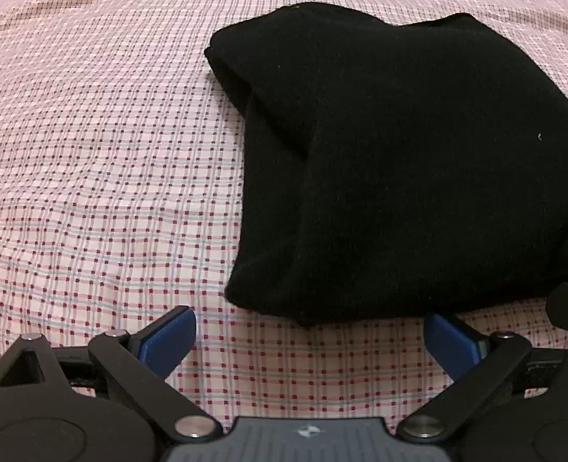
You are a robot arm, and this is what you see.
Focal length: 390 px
Does the camera see the point at 313,359 at a greater distance than the point at 86,162? -> nope
Which is nearer to us in this shot, the bedsheet at 52,145 or the point at 390,215? -> point at 390,215
I need to know: is the point at 536,235 over 3 inches from the camera? -> yep
Kindly provide the distance between the point at 536,235 and the bedsheet at 52,145. Report lengths in inches. Roughly is fine. -> 12
What's the depth to the point at 249,345? Report lengths in inches. Roughly is fine. -> 7
Does the point at 203,316 sit beyond the 4 inches mark from the camera? -> yep
